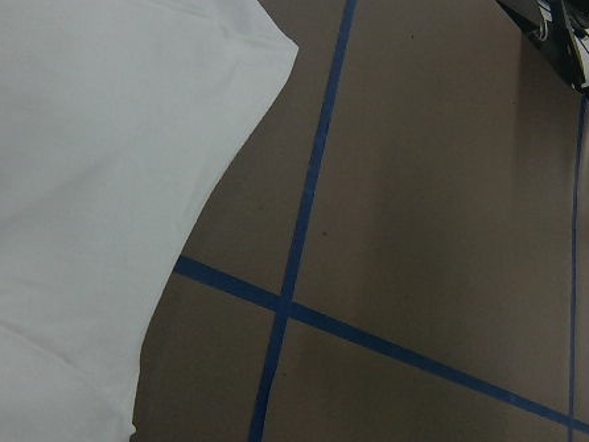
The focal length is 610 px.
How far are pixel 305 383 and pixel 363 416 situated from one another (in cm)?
5.8

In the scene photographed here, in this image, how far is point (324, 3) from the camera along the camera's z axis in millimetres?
445

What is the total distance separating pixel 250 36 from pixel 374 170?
5.36 inches

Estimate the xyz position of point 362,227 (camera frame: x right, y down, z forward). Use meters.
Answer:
(0.048, 0.005, 0.435)

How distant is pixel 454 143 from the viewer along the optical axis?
539mm

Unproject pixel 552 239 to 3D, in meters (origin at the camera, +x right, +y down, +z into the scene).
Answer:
(0.279, 0.020, 0.647)

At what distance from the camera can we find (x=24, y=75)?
0.946ft

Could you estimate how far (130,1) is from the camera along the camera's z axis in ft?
1.09

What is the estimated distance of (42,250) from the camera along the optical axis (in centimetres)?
28.0

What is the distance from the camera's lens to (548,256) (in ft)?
2.08

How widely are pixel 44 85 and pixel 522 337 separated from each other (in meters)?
0.46

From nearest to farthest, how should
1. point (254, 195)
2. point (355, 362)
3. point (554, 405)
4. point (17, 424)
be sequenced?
point (17, 424)
point (254, 195)
point (355, 362)
point (554, 405)

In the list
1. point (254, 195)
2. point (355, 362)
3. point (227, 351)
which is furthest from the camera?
point (355, 362)

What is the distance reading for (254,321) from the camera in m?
0.36

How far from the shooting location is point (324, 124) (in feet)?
1.39

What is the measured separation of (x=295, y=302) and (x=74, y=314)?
0.458ft

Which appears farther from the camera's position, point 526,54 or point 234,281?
point 526,54

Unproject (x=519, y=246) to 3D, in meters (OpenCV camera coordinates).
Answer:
(0.222, 0.025, 0.593)

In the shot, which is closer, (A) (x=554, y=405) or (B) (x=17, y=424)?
(B) (x=17, y=424)

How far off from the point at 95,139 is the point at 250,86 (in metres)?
0.11

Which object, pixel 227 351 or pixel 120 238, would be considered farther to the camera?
pixel 227 351

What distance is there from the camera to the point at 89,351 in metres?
0.28

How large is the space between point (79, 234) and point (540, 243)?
1.601ft
